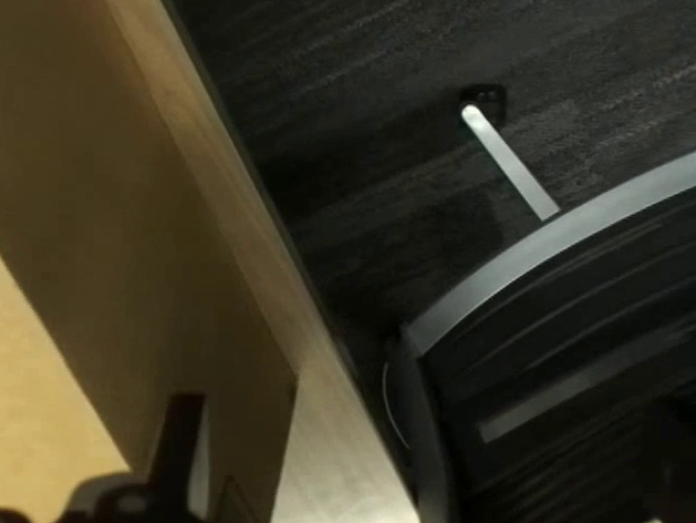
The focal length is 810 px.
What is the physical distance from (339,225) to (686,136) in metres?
0.531

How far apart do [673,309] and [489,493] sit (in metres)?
0.210

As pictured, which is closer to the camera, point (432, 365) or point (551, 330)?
point (551, 330)

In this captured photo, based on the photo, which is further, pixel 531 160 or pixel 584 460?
pixel 531 160

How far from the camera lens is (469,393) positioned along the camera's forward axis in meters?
0.735

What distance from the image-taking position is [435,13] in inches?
47.67

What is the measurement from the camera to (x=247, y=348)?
0.521m

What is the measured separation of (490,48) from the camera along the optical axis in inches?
48.22

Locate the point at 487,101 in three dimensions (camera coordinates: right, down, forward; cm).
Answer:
(19.7, -22.8, 120.4)

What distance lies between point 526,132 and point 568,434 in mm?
737

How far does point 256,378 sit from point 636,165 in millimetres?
936

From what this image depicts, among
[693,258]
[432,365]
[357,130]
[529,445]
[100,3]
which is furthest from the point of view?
[357,130]

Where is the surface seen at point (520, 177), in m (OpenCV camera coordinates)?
(0.238, -0.115, 1.168)

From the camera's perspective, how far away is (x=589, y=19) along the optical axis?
1.209 meters

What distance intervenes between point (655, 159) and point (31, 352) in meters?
1.145

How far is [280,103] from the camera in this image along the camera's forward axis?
126.1 centimetres

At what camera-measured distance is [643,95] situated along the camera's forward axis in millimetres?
1244

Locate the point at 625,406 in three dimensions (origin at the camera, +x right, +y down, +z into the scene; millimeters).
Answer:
(198, 105, 598)

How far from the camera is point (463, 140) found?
1270 mm

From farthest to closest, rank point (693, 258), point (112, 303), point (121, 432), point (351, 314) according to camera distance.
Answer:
point (351, 314) > point (693, 258) > point (112, 303) > point (121, 432)

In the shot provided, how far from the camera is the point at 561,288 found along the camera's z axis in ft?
2.496

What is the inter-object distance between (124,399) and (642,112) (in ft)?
3.569

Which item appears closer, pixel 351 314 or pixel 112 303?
pixel 112 303
